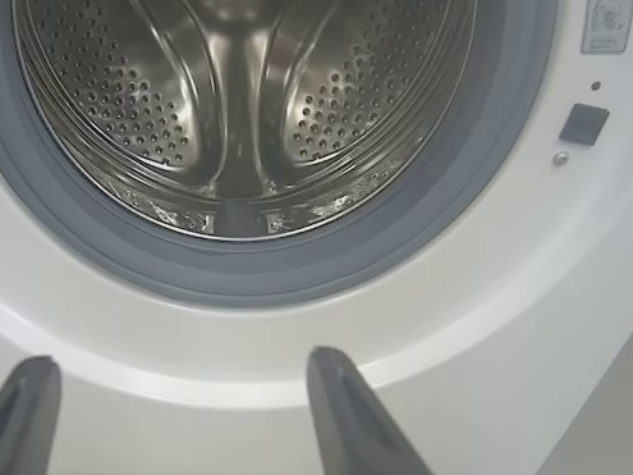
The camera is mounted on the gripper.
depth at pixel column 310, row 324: 443 millimeters
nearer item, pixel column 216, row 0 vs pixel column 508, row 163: pixel column 508, row 163
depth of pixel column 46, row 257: 386 millimeters
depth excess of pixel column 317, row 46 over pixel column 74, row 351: 230 millimeters
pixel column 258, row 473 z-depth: 491 millimeters
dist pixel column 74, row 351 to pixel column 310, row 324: 165 millimeters
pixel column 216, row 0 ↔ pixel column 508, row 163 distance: 352 millimeters
